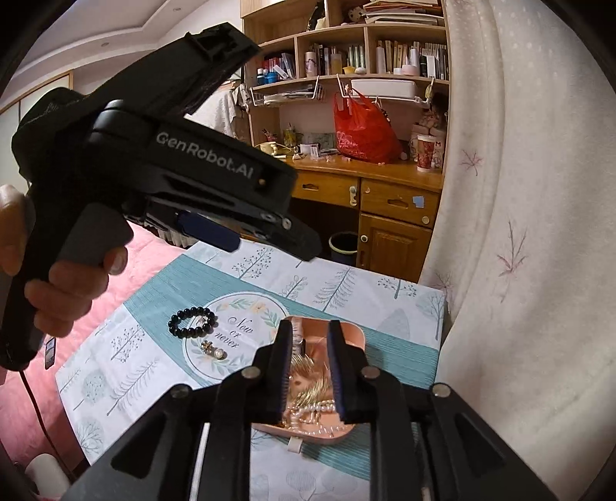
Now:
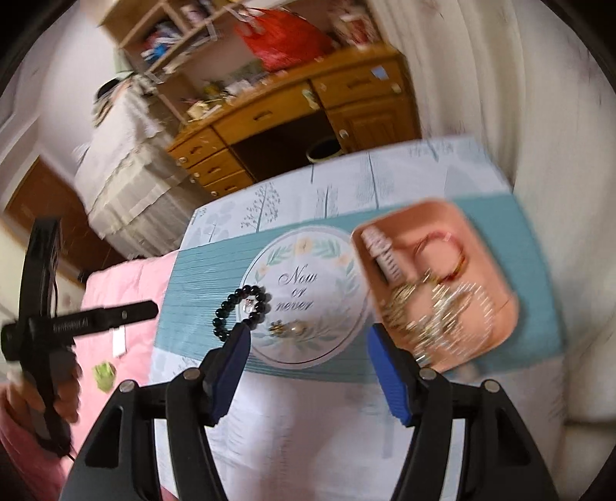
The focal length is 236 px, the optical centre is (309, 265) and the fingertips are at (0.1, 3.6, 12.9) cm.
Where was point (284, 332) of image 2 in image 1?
[209, 351]
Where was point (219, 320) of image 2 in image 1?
[177, 317]
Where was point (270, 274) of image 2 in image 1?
[227, 311]
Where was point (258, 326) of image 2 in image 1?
[197, 337]
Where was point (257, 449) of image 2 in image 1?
[142, 410]
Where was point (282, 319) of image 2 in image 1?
[213, 343]
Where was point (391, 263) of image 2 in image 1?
[292, 349]
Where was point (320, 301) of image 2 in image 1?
[242, 347]
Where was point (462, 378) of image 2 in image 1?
[290, 445]
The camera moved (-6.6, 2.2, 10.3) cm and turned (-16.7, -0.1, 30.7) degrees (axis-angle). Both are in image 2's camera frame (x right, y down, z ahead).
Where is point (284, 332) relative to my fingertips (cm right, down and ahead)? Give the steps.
Same point in image 1: (209, 351)
Lens distortion: too large to triangulate
Depth ≈ 29.2 cm
Right of the camera ≈ -3.2 cm
Down from the camera ≈ 8.6 cm
From the fingertips = (right, down, depth) - fingertips = (-3.2, 8.6, 29.2) - (0.1, 3.6, 12.9) = (-3.3, 5.0, 16.3) cm
Would closing now pinch that exact spot? no
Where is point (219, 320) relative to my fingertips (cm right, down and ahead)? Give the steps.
Same point in image 1: (177, 317)
Lens distortion: too large to triangulate
Depth ≈ 33.7 cm
Right of the camera ≈ -13.8 cm
Down from the camera ≈ 8.4 cm
From the fingertips = (right, down, depth) - fingertips = (-13.8, 8.4, 33.7) - (0.1, 3.6, 12.9) = (-13.9, 4.8, 20.8) cm
Would closing now pinch that exact spot? no
